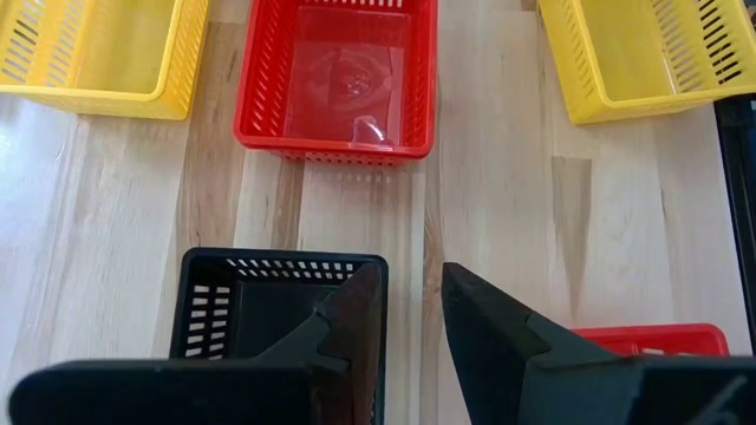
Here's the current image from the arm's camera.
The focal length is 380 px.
Should the operator aim the camera further right or left to push the yellow basket seen at (100,54) out of the frame sooner?
Right
Which side edge of the image, right or left, would the black basket seen at (253,291) reach first if pushed sideways along the shortest route out?
Left
If the goal is to get the black basket seen at (253,291) nearer the photo's vertical midline, should I tap its right or left side?
Left
